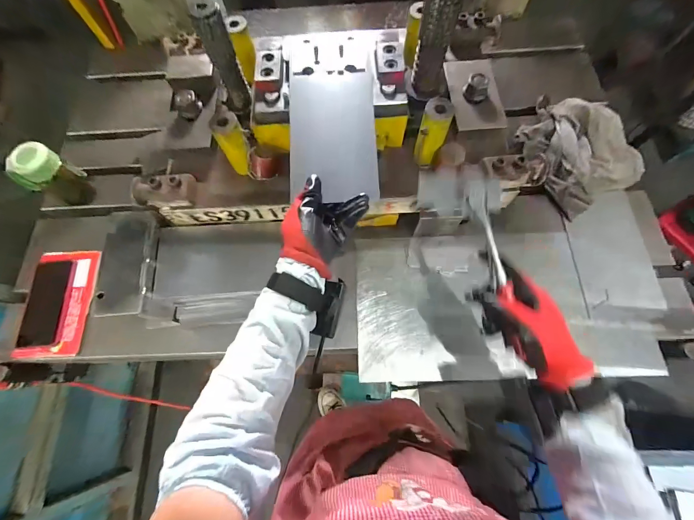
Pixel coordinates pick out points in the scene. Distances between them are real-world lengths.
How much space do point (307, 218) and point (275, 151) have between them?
18.5cm

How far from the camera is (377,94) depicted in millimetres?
444

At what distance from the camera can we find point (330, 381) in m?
1.22

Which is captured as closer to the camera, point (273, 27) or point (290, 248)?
point (290, 248)

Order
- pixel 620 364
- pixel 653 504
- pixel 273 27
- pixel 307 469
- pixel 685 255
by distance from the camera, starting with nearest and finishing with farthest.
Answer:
pixel 653 504, pixel 307 469, pixel 620 364, pixel 685 255, pixel 273 27

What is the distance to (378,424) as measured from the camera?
522 mm

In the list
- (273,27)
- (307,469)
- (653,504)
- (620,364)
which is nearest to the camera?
(653,504)

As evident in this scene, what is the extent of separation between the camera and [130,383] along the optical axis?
1296 millimetres

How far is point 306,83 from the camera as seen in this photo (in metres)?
0.46

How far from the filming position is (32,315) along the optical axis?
57.0 cm

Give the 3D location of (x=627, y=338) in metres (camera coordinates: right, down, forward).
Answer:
(0.473, 0.133, 0.526)

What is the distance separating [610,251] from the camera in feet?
1.87

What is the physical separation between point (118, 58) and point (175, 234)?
2.992 feet

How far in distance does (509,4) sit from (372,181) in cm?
71.6

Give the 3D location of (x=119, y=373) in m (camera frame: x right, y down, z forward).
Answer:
(-0.922, 0.460, 1.233)

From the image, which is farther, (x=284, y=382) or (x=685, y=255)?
(x=685, y=255)

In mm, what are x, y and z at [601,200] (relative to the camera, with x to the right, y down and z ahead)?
(495, -115, 605)

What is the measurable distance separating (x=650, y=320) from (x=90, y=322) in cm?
99.9

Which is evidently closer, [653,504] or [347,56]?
[653,504]

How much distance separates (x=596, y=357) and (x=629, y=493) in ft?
0.90

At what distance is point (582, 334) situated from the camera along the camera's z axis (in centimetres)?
52.9

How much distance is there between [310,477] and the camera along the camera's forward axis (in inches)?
16.94

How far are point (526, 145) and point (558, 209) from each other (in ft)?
0.49
